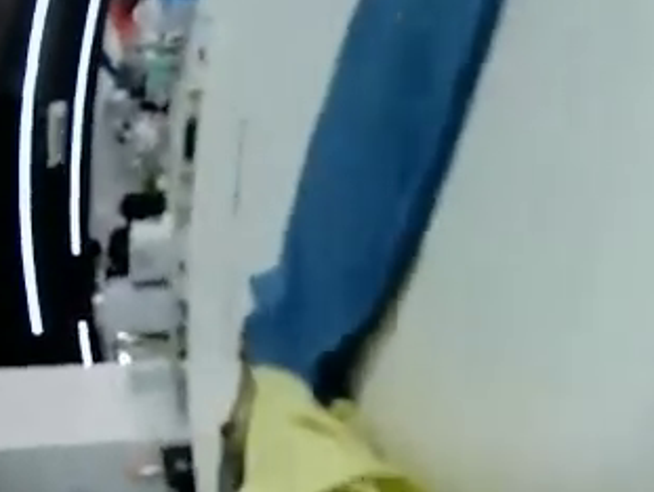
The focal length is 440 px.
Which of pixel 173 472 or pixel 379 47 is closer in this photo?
pixel 379 47

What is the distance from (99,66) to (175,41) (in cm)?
128.2

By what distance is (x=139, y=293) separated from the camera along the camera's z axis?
2.355m

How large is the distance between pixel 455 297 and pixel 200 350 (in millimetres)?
802

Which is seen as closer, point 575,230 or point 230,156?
point 575,230

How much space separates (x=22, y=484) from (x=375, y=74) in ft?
10.881

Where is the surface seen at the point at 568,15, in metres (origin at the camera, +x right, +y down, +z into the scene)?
(0.060, -0.064, 0.093)

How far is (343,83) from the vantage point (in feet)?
0.710

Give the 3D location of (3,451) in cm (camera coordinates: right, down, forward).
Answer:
(-217.0, 119.4, 210.0)

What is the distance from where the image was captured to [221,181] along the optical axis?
23.30 inches

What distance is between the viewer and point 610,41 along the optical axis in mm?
82

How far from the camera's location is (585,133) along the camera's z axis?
91 millimetres

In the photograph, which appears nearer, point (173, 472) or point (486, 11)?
point (486, 11)

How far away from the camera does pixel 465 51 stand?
12.9 cm

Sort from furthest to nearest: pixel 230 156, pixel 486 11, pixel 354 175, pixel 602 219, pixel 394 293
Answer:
pixel 230 156
pixel 354 175
pixel 394 293
pixel 486 11
pixel 602 219

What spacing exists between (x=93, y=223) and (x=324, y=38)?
6560 millimetres

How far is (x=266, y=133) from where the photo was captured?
376 mm

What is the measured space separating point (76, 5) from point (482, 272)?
6999 mm

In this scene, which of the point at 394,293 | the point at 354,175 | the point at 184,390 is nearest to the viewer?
the point at 394,293

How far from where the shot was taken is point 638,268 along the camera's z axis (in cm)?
7.7

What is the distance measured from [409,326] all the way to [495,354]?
4.7 centimetres

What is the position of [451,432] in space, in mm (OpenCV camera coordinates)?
(41, 61, 133)

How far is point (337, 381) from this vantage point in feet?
0.680
